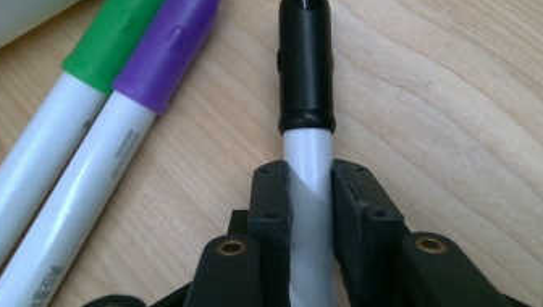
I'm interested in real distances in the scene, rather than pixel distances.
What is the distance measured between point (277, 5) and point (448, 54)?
0.195ft

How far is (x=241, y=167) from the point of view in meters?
0.114

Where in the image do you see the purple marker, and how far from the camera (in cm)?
(110, 144), 10.4 cm

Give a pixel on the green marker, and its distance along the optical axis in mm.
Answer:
(58, 123), 106 mm

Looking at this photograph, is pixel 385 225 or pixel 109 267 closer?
pixel 385 225

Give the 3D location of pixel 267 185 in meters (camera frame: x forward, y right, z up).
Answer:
(0.079, -0.001, -0.007)

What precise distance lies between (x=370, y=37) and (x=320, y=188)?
0.201 ft

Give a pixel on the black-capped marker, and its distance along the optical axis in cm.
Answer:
(307, 92), 8.6 cm

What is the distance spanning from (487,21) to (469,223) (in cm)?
6.7

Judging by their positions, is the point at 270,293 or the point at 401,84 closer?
the point at 270,293

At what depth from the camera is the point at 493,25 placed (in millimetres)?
116

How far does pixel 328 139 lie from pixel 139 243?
0.069 metres

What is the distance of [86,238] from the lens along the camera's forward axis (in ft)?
0.371

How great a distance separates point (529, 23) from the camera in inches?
4.53

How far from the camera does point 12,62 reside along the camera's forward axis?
0.125 meters

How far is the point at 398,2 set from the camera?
11.9 centimetres

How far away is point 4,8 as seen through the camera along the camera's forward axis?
4.06 inches

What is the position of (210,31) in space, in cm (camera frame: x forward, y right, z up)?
(12.2, -2.1, 4.2)

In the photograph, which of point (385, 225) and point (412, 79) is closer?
point (385, 225)

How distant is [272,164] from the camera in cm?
8.7
